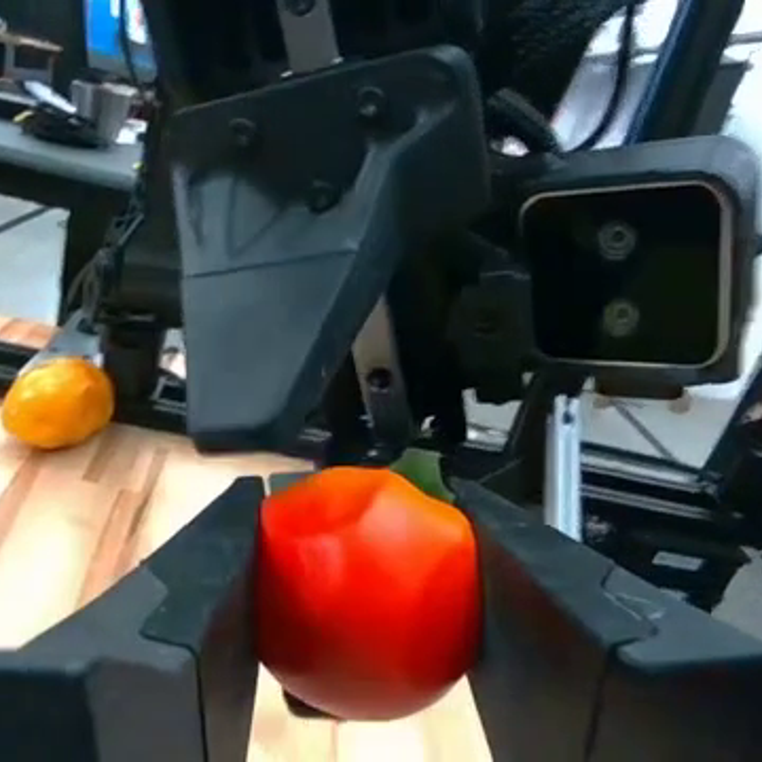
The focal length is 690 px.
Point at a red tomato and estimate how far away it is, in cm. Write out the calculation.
Pixel: (365, 568)
Edges: (368, 468), (368, 718)
Size in the image = 718 - 468 = 250 px
Actual size ≈ 3.2 cm
Depth = focal length · actual size / size in the image = 690 · 3.2 / 250 = 8.8 cm
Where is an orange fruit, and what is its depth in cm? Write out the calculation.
Pixel: (60, 398)
Edges: (3, 403), (113, 403)
Size in the image = 113 - 3 = 110 px
Actual size ≈ 8.2 cm
Depth = focal length · actual size / size in the image = 690 · 8.2 / 110 = 51.4 cm
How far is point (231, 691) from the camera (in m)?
0.08
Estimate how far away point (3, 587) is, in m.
0.39
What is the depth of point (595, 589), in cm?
6.9
